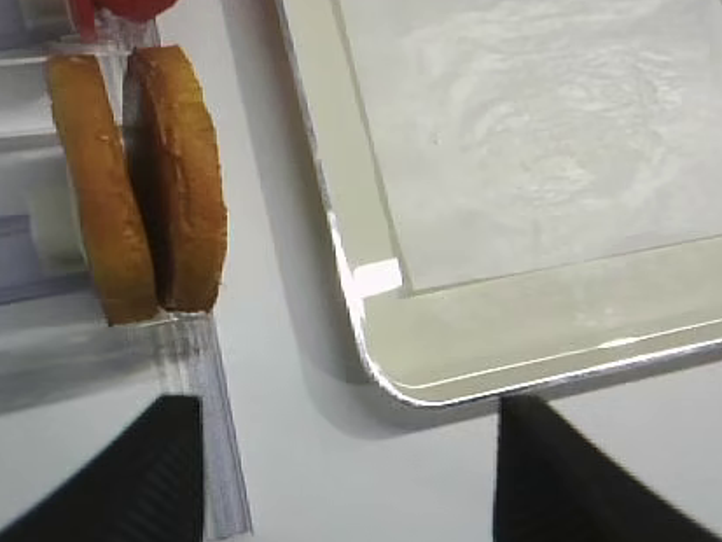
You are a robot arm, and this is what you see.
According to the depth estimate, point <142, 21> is 35 cm from the camera.
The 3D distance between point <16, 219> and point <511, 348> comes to 22 cm.
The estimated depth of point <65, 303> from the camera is 34 cm.
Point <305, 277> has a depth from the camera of 37 cm.
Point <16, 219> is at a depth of 35 cm.
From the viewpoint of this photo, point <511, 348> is 38 cm away.
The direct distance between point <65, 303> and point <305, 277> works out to 10 cm.
